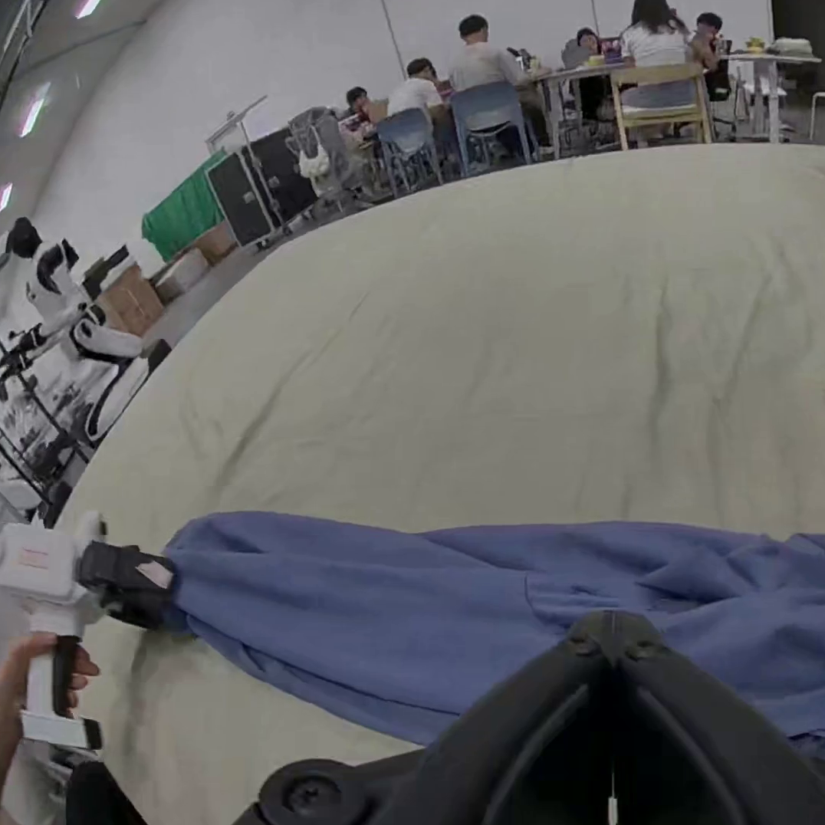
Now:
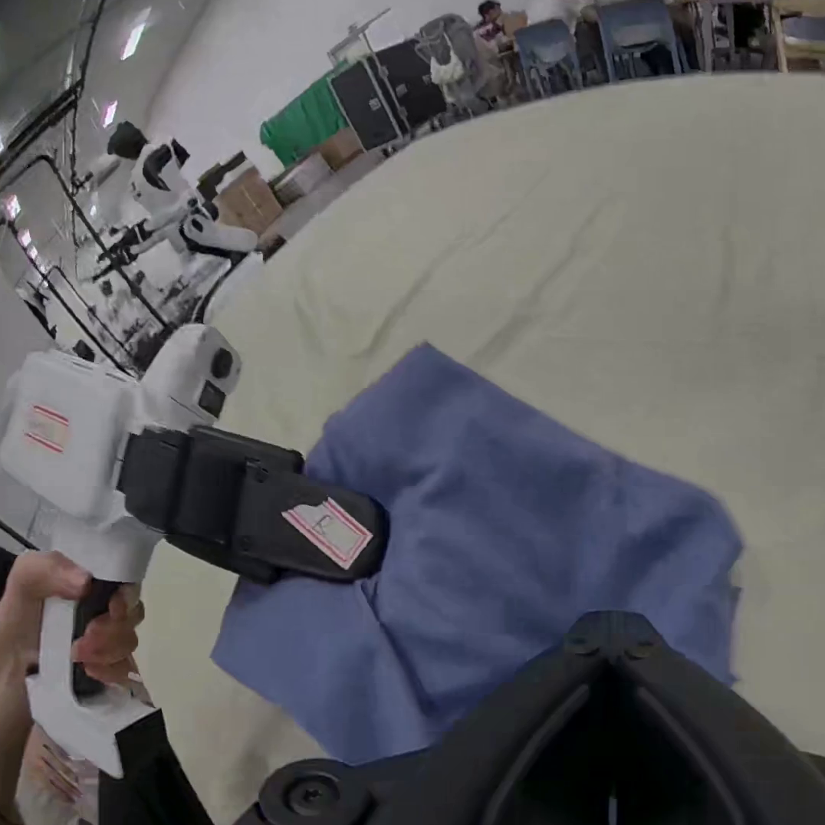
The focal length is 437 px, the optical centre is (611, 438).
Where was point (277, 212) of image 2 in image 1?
[159, 310]
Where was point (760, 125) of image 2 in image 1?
[547, 219]
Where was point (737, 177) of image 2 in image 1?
[509, 278]
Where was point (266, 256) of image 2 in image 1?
[151, 364]
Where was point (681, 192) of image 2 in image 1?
[463, 299]
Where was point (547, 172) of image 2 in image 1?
[372, 287]
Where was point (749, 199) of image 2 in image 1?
[511, 298]
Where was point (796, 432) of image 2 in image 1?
[500, 481]
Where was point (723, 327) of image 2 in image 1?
[464, 412]
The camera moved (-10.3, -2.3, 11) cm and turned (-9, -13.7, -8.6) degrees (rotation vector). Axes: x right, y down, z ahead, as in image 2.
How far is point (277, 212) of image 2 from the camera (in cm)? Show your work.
In image 1: (159, 310)
Lens distortion: too large to triangulate
Estimated depth ≈ 469.0 cm
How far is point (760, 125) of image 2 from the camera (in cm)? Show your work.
In image 1: (547, 219)
Lens distortion: too large to triangulate
Estimated depth ≈ 50.1 cm
